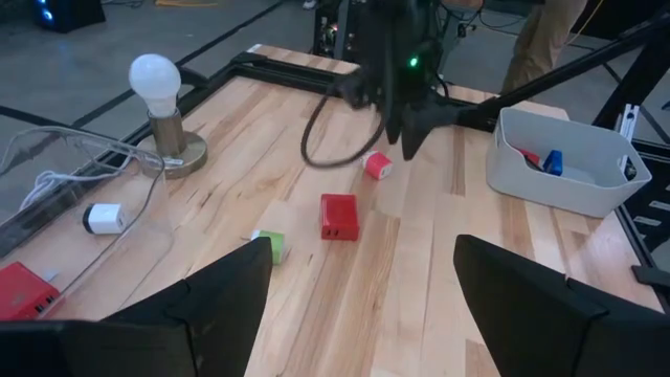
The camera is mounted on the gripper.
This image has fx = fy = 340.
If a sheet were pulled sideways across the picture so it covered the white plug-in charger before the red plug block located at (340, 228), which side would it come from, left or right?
Left.

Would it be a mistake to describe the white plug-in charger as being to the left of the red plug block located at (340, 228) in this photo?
No.

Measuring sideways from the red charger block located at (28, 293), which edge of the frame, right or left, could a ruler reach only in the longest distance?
Right.

